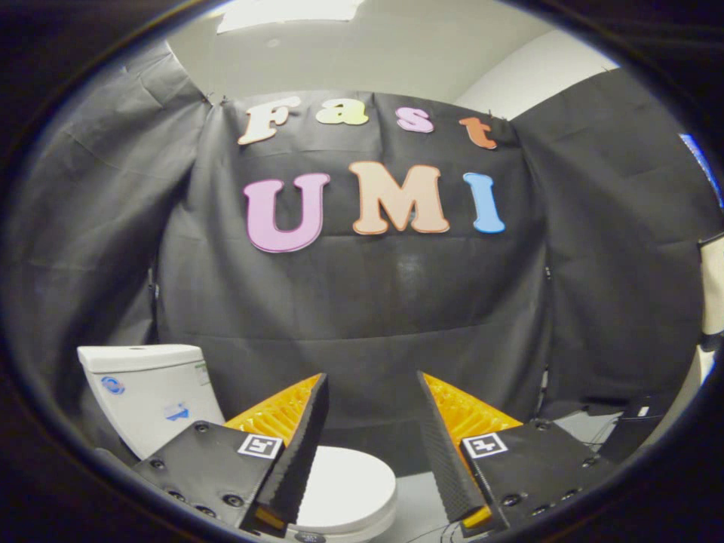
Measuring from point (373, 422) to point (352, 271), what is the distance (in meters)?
0.545

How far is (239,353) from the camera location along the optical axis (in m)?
0.644

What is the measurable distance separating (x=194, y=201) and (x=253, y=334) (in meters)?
0.597

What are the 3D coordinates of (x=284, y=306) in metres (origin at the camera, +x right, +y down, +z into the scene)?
(-0.229, 0.116, 0.696)

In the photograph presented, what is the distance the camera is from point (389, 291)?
0.727 m

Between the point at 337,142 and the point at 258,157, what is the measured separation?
30.3 centimetres

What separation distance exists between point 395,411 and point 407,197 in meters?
0.786

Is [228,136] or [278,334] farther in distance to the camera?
[228,136]

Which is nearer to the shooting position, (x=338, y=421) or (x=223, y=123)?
(x=338, y=421)

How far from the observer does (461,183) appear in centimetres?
82.5

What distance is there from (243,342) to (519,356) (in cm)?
92.1

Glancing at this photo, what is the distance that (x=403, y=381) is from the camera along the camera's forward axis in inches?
26.51

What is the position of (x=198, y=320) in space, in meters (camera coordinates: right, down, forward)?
(-0.523, 0.169, 0.648)

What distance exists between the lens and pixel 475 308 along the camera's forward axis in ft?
2.461

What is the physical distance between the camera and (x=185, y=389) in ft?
1.266

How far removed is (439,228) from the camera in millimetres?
763

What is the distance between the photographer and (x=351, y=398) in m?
0.645

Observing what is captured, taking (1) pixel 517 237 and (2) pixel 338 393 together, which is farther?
(1) pixel 517 237

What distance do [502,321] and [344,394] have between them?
600 millimetres

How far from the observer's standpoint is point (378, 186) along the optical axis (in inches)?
30.32

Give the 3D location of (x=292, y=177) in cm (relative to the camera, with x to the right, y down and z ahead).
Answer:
(-24.3, -37.0, 77.1)
